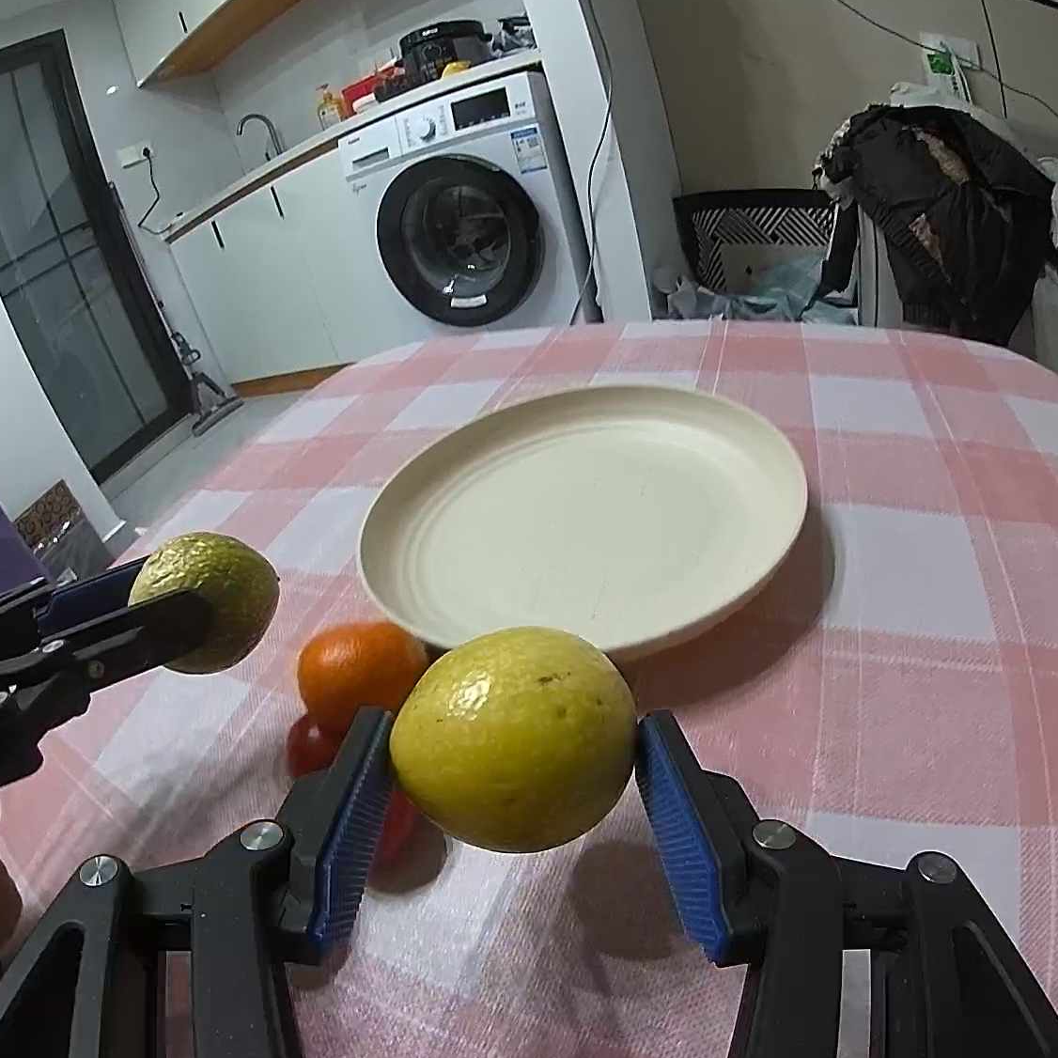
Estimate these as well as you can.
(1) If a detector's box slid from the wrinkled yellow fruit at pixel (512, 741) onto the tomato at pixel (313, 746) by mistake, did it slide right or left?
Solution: Left.
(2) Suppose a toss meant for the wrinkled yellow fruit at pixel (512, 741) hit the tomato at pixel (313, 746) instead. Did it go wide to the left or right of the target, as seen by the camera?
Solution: Left.
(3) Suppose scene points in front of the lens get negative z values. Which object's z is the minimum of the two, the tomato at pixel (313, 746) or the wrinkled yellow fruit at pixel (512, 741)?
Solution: The tomato.
